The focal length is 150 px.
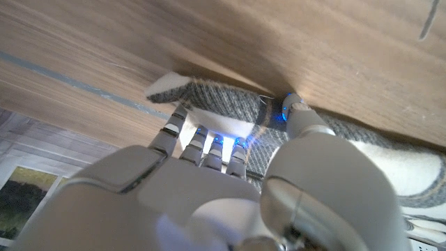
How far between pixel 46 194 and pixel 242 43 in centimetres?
51.0

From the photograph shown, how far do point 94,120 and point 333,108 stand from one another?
1.234ft

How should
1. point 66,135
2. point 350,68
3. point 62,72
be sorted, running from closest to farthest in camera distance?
point 350,68 → point 62,72 → point 66,135

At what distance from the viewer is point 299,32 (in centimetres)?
9.0

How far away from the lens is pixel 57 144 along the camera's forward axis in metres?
0.383

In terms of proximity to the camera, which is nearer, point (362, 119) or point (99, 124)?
point (362, 119)

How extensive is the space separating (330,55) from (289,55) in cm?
2.4

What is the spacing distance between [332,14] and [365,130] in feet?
0.339

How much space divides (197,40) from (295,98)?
83 millimetres

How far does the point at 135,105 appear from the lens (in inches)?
8.32

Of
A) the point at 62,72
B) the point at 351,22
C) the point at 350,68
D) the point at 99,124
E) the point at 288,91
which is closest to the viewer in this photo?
the point at 351,22

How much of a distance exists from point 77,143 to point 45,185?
0.099 m

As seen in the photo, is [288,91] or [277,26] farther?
[288,91]

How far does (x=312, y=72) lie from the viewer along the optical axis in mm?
107

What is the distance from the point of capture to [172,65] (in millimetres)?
133

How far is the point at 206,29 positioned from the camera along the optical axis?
0.336ft

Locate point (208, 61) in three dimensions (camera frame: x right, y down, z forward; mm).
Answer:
(-14, -51, 122)

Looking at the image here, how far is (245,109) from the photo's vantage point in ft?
0.424

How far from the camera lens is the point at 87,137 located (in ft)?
1.327

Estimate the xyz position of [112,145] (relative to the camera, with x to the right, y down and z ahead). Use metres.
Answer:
(-0.298, 0.035, 0.408)

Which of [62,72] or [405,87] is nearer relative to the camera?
[405,87]

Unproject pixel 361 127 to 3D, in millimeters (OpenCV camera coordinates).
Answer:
(119, -3, 136)

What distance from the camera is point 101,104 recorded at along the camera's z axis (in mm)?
231
